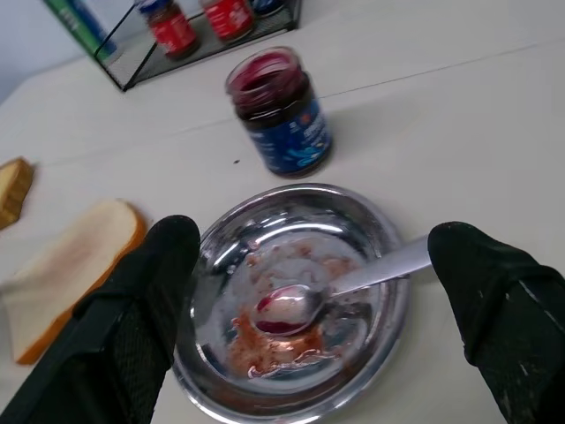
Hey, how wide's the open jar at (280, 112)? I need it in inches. 2.1in
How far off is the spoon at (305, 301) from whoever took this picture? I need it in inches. 8.1in
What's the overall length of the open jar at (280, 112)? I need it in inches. 3.7in
